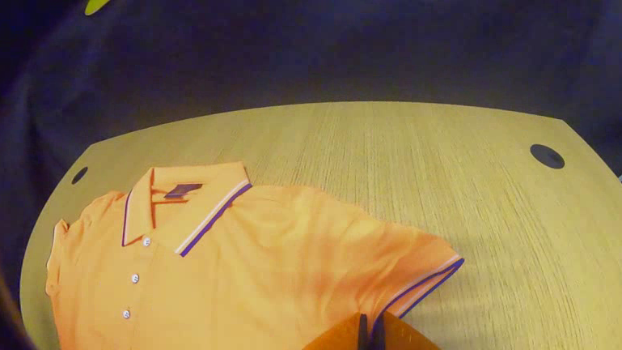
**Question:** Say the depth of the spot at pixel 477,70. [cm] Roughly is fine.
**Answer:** 32 cm

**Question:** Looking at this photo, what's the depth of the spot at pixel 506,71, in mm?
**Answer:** 301 mm

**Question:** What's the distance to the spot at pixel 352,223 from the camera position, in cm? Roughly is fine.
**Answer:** 20 cm

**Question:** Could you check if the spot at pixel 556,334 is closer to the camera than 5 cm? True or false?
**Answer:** False

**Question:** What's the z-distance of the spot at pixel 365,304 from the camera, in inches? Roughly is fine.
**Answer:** 6 in

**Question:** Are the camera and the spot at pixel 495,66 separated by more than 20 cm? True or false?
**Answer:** True

